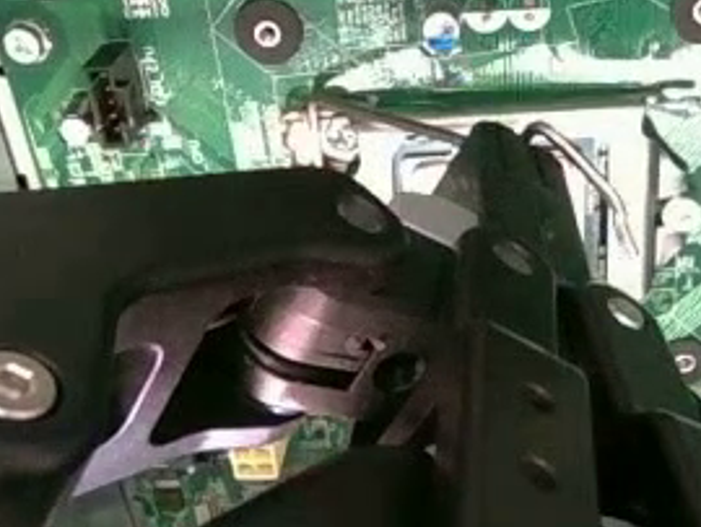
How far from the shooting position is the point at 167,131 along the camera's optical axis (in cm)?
19.4

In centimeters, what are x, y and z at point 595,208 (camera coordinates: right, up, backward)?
(4.5, 1.0, -18.7)

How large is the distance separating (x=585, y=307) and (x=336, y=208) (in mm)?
33

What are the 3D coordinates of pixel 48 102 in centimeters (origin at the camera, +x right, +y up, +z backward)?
(-5.5, 3.0, -19.3)

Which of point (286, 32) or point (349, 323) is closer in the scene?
point (349, 323)

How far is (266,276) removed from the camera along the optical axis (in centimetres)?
10.2

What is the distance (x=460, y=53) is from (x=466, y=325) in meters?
0.09

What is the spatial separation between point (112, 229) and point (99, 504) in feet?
0.55

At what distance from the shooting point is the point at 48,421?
0.07 m

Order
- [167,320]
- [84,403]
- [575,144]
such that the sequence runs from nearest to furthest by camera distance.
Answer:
[84,403] < [167,320] < [575,144]

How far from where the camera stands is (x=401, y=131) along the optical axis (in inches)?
7.21

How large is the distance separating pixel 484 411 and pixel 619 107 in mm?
103

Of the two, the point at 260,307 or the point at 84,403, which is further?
the point at 260,307

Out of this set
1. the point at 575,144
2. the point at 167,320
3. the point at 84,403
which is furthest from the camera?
the point at 575,144

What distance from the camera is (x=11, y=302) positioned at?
0.08 metres

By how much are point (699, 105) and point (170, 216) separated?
11.4cm

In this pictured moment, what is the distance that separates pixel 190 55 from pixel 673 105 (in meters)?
0.09

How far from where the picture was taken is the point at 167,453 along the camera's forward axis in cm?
10.5

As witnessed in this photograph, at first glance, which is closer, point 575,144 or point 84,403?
point 84,403

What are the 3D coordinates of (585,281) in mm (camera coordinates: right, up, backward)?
(30, -2, -130)

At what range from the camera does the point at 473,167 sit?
0.15m

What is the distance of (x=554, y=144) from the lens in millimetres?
179

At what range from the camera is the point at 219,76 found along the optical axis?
0.19 metres
